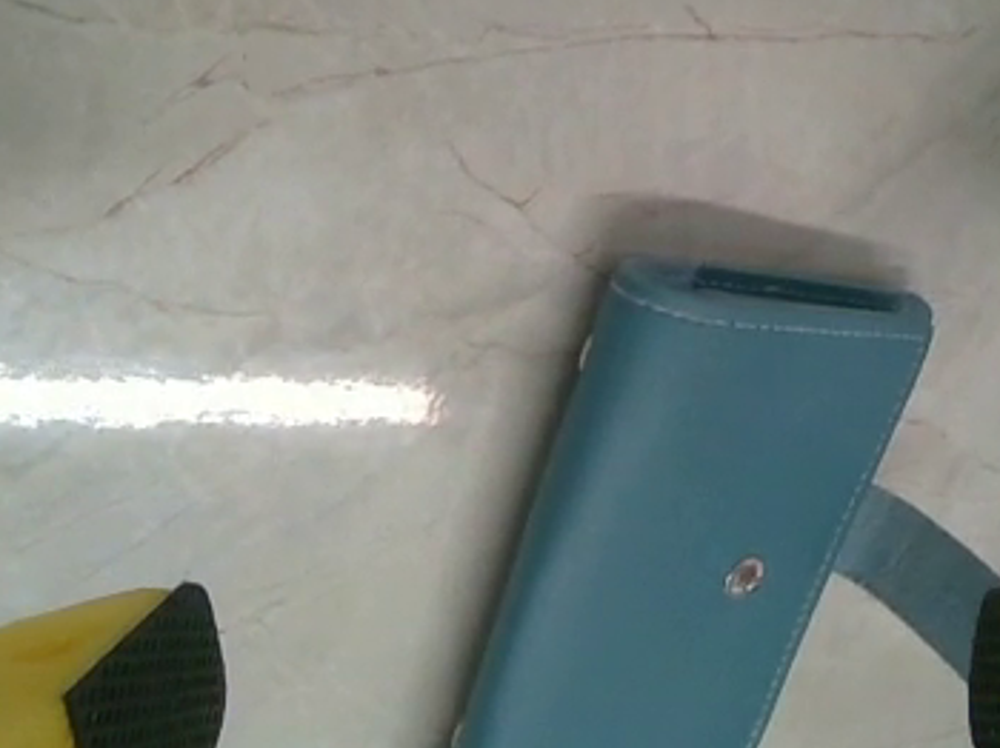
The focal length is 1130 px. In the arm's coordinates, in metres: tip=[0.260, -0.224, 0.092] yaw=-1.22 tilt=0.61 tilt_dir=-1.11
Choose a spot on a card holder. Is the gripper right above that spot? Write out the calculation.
Card holder: at (738, 395)
Where the gripper would land: (273, 316)
Error right in the image ≈ 0.068 m
Error up in the image ≈ -0.027 m
Image right, in the arm's axes = (cos(yaw), sin(yaw)) = (cos(-1.22), sin(-1.22)) = (0.344, -0.939)
Image up, in the arm's axes = (-sin(yaw), cos(yaw)) = (0.939, 0.344)
Move = error right × image right + error up × image up = 0.068 × (0.344, -0.939) + (-0.027) × (0.939, 0.344) = (-0.002, -0.073) m
Target = tip + move = (0.260, -0.224) + (-0.002, -0.073) = (0.258, -0.297) m
Length of the move = √((-0.002)² + (-0.073)²) = 0.073 m
Lined up (within 0.02 m)? 0.073 ≥ 0.02, so no
